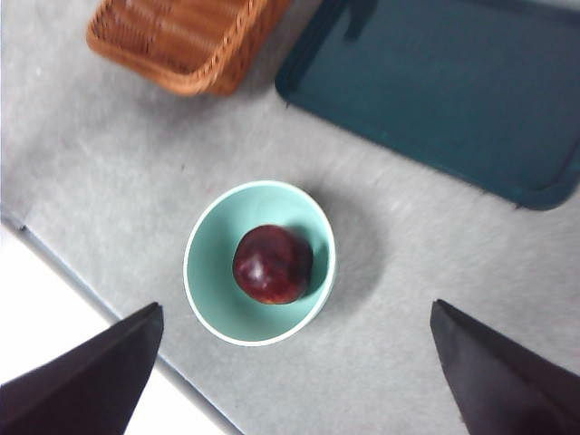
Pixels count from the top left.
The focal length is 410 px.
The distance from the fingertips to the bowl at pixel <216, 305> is 210mm.
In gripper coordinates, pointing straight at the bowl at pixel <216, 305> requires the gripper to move down.
